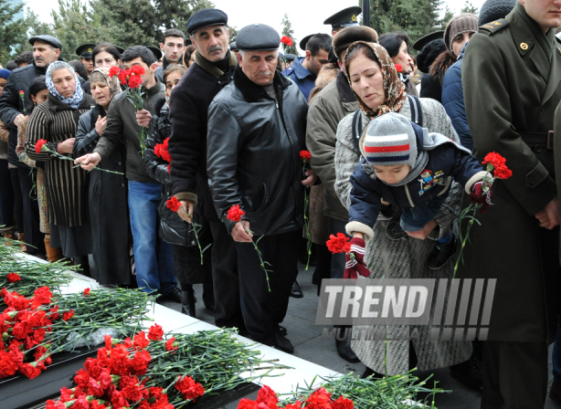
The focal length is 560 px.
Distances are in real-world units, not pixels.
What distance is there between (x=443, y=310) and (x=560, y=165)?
0.96 meters

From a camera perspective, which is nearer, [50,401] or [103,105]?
[50,401]

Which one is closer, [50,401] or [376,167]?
[50,401]

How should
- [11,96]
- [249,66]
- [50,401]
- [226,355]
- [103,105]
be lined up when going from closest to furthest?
[50,401], [226,355], [249,66], [103,105], [11,96]

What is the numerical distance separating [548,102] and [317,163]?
4.33 ft

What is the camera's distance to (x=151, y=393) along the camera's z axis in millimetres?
1868

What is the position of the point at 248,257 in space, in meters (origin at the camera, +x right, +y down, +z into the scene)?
(-0.19, 0.32, 3.40)

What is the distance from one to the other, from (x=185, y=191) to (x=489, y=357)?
77.6 inches

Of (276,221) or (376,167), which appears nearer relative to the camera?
(376,167)

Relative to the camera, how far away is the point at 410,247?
8.95 ft

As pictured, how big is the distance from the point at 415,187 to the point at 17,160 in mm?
5558

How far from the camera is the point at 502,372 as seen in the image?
242 cm

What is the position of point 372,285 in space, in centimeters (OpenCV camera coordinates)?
(45, 40, 277)

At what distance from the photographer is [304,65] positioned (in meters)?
5.38

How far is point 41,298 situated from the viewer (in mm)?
2696

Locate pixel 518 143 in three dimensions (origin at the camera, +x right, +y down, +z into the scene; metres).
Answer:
(0.97, -0.25, 2.27)

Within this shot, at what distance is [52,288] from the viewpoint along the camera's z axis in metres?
3.13

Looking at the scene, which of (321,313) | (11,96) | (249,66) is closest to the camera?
(249,66)

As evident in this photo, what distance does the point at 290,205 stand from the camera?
3.36 m

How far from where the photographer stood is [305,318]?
4.26 m

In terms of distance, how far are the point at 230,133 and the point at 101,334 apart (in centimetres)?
130

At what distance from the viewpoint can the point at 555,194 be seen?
2285mm

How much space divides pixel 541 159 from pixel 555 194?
0.18 meters
